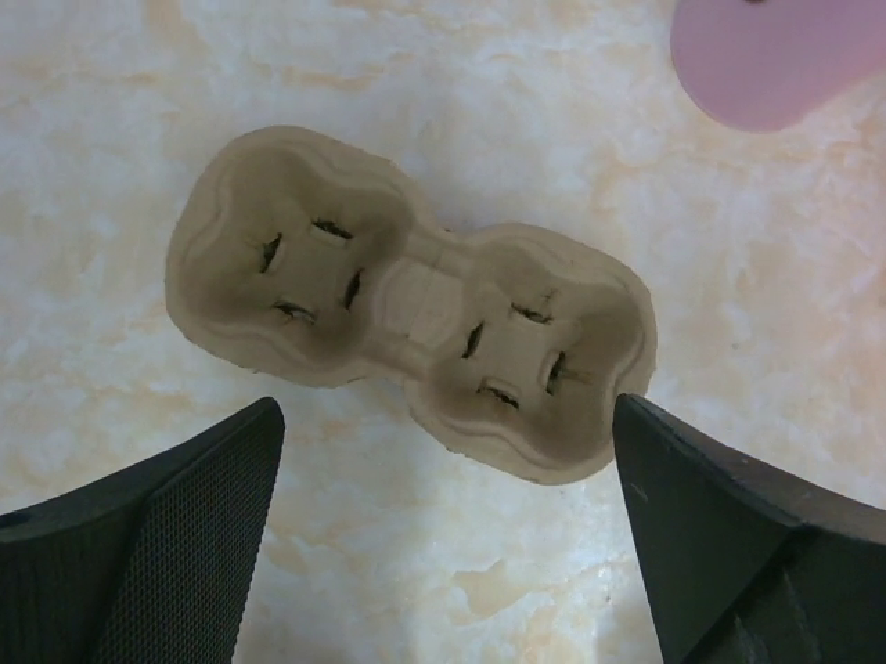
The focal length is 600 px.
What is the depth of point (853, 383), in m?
0.36
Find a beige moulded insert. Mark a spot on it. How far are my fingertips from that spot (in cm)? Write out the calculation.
Where the fingertips would meet: pixel (447, 410), depth ≈ 14.9 cm
Beige moulded insert: pixel (326, 289), depth ≈ 29.6 cm
Forward = object depth − fingertip depth = 29.6 − 14.9 = 14.7 cm
Right of the fingertips ≈ -6.0 cm
Down from the fingertips ≈ -4.0 cm
Straight-line distance = √(forward² + right² + down²) = √(14.7² + (-6.0)² + (-4.0)²) = 16.4 cm
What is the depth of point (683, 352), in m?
0.35
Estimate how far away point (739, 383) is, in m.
0.35
